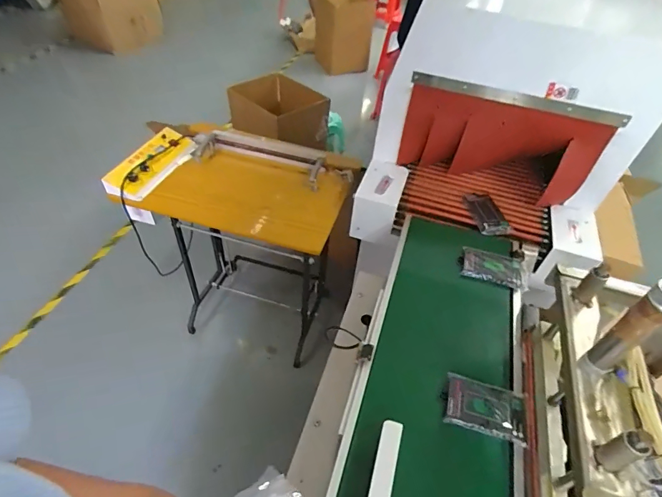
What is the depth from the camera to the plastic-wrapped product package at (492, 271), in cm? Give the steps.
Edges: (458, 259), (526, 277)
Physical span across the view ≈ 16.9 cm
Span in pixels = √((526 − 458)² + (277 − 259)²) = 70 px
Focal length ≈ 400 px
Distance from the camera = focal length × physical span / span in pixels = 400 × 16.9 / 70 = 96.6 cm
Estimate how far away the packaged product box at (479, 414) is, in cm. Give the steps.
Edges: (442, 396), (525, 422)
Physical span across the view ≈ 15.7 cm
Span in pixels = √((525 − 442)² + (422 − 396)²) = 87 px
Distance from the camera = focal length × physical span / span in pixels = 400 × 15.7 / 87 = 72.2 cm
